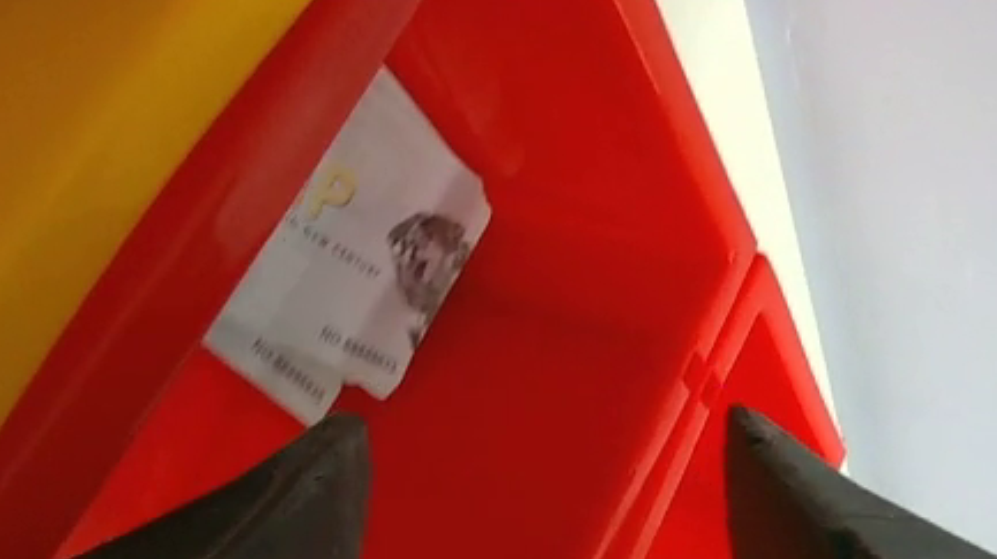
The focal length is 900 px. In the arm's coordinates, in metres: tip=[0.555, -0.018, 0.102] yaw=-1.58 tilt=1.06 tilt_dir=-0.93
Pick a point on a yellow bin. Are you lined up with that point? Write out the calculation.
Yellow bin: at (1, 224)
Going straight down, the gripper lands at: (301, 357)
Gap right in the picture ≈ -0.075 m
Gap up in the picture ≈ 0.048 m
Picture right, in the arm's axes = (cos(yaw), sin(yaw)) = (cos(-1.58), sin(-1.58)) = (-0.009, -1.000)
Picture up, in the arm's axes = (-sin(yaw), cos(yaw)) = (1.000, -0.009)
Move = gap right × picture right + gap up × picture up = -0.075 × (-0.009, -1.000) + 0.048 × (1.000, -0.009) = (0.049, 0.075) m
Target = tip + move = (0.555, -0.018) + (0.049, 0.075) = (0.604, 0.057) m
Distance to move = √(0.049² + 0.075²) = 0.090 m
Lined up (within 0.02 m)? 0.090 ≥ 0.02, so no
